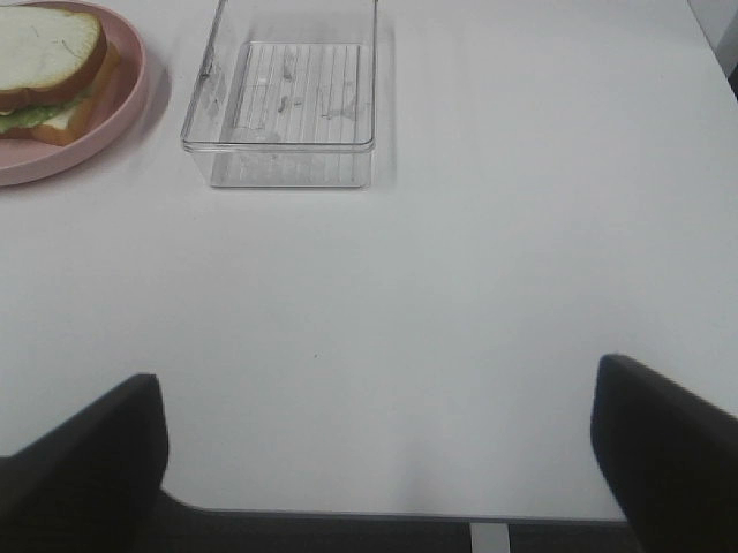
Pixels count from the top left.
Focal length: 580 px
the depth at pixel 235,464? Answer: From the lens, pixel 235,464 is about 31.1cm away.
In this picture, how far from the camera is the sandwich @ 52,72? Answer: The sandwich @ 52,72 lies at roughly 43.5cm from the camera.
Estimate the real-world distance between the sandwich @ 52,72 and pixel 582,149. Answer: The sandwich @ 52,72 and pixel 582,149 are 40.3cm apart.
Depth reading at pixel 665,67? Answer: The depth at pixel 665,67 is 49.2cm.
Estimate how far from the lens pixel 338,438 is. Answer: The image puts pixel 338,438 at a depth of 31.8cm.
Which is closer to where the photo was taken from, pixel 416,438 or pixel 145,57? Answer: Of pixel 145,57 and pixel 416,438, the one nearer the lens is pixel 416,438.
